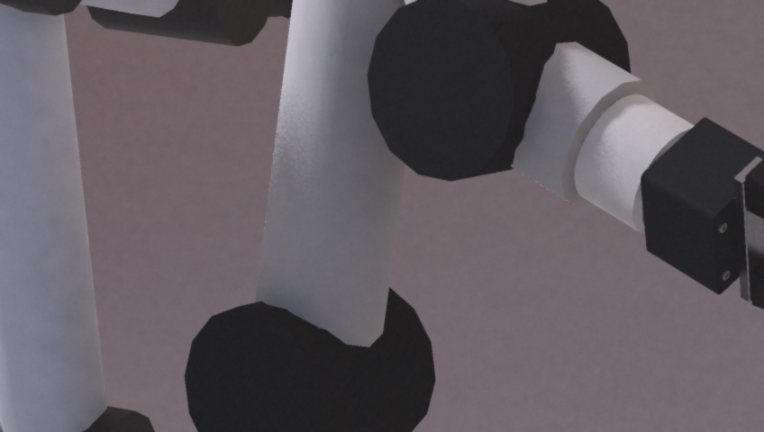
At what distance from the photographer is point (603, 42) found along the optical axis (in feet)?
5.382

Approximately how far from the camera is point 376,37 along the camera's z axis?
1630mm

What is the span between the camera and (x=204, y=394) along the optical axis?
173.3 centimetres

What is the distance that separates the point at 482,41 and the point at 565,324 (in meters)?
1.137

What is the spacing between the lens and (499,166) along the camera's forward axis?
63.40 inches

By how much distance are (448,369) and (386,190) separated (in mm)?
861

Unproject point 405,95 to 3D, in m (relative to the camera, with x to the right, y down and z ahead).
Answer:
(0.011, -0.058, 1.623)

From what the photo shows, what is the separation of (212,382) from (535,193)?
4.919ft

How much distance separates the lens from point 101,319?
2.636 meters

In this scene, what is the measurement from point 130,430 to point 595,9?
354 mm

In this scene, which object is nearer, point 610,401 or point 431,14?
point 431,14

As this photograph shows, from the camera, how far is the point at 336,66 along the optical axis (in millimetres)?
1672

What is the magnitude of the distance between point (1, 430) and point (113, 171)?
1402 mm

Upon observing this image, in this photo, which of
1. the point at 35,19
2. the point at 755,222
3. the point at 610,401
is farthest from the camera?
the point at 610,401

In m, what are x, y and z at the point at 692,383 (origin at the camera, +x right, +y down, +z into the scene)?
(0.234, 0.127, 2.551)

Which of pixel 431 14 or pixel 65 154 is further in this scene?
pixel 65 154

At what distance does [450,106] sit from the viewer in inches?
63.27

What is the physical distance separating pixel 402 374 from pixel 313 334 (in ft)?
0.207

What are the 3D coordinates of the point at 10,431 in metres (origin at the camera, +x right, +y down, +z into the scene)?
(-0.196, 0.114, 1.788)

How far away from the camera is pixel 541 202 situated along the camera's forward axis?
3171 millimetres

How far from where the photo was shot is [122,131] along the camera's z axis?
3383 mm

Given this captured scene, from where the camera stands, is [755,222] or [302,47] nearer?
[755,222]

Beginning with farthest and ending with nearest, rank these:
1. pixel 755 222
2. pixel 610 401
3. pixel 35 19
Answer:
pixel 610 401, pixel 35 19, pixel 755 222
